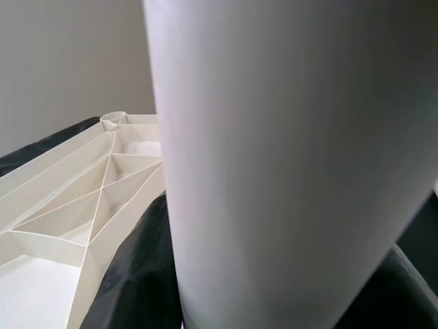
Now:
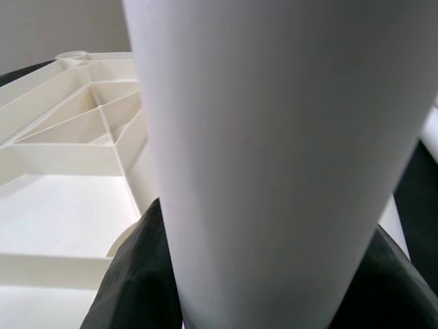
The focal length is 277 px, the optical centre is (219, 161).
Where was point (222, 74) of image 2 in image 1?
out of view
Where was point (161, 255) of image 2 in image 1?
on the gripper
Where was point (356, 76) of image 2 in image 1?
out of view
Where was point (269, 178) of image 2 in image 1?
out of view
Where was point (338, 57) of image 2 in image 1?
out of view
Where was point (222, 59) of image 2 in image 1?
out of view
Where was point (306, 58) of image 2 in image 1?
out of view
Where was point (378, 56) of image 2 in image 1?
out of view
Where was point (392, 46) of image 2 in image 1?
out of view
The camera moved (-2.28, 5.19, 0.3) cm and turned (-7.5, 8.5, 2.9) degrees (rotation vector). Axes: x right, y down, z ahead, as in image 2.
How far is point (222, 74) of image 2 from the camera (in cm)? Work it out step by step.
Same point in image 1: out of view, so can't triangulate
Depth ≈ 4.3 cm
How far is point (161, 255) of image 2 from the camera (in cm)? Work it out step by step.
Same point in image 1: it moves with the camera, so can't triangulate
Depth ≈ 6.1 cm
